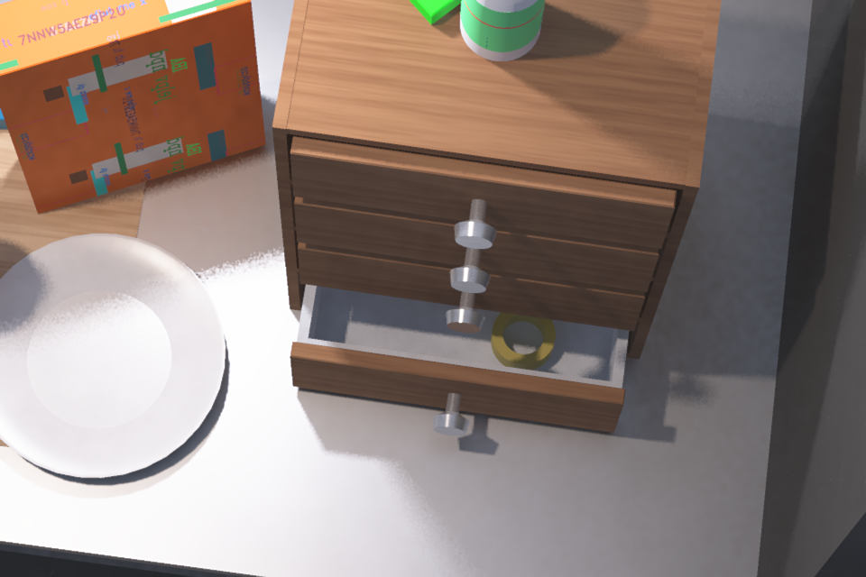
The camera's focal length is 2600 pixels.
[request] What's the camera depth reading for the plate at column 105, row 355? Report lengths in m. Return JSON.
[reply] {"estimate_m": 1.98}
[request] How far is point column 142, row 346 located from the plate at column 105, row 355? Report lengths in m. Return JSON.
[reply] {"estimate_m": 0.03}
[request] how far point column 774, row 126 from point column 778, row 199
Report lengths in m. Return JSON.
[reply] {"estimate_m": 0.06}
